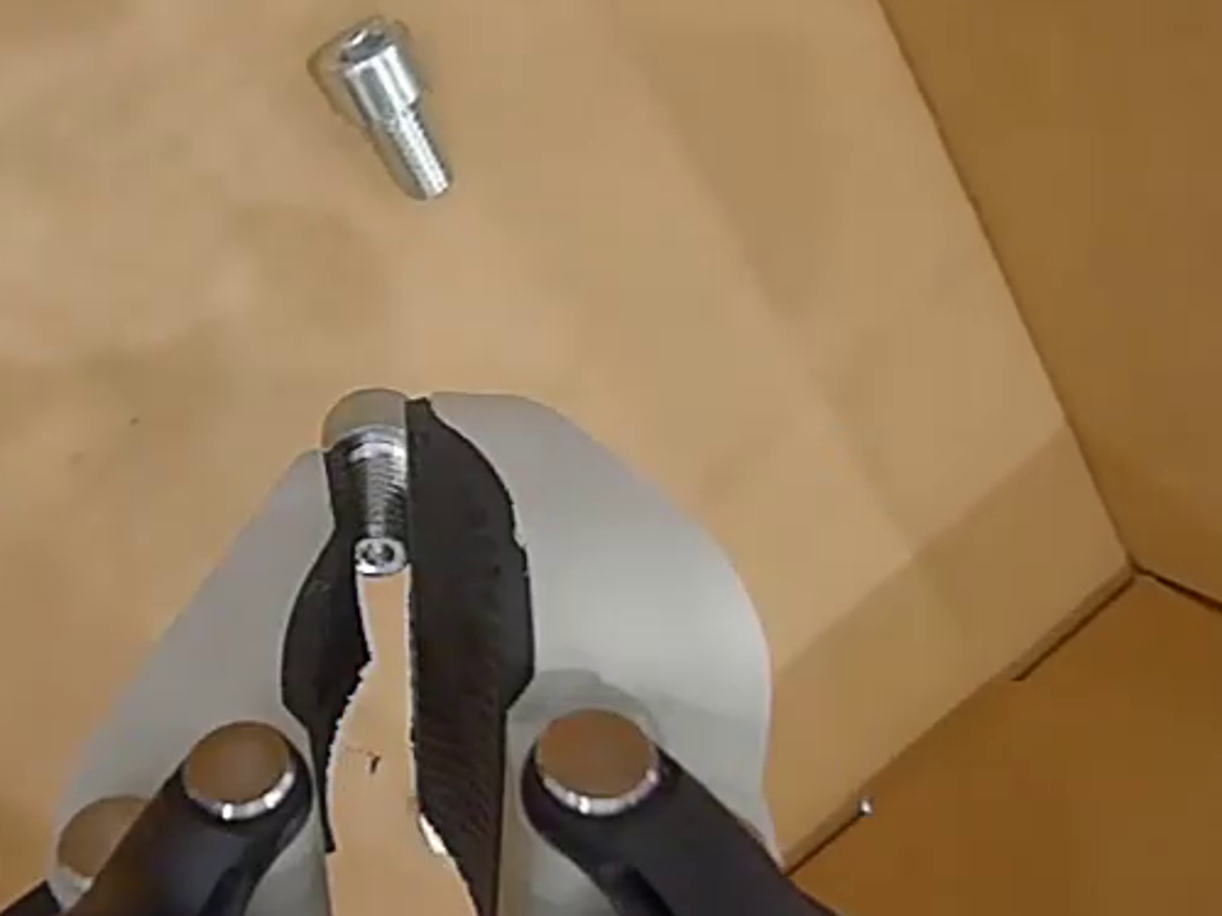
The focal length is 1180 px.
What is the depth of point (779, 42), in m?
0.17
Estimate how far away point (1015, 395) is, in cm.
20.8
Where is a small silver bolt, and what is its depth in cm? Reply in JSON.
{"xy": [373, 69], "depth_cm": 14.5}
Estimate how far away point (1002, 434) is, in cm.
21.1
